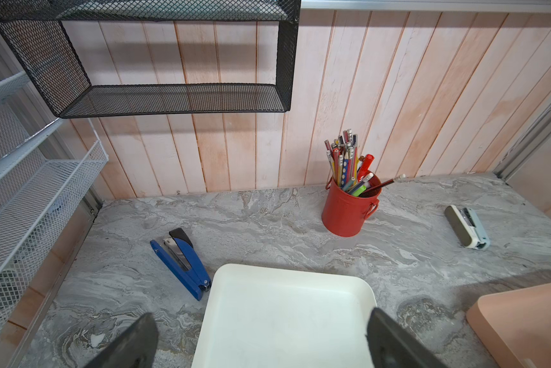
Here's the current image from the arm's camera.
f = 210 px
Operator: How far left/right must the TCP travel to sit in line with the blue stapler located at column 181, row 263? Reply in plain English.
Robot: Roughly 0.150 m to the left for the blue stapler located at column 181, row 263.
Operator: How far ahead of your fingertips is the blue stapler located at column 181, row 263, counting only the way the gripper faces? Reply in plain English.
Robot: Close to 0.244 m.
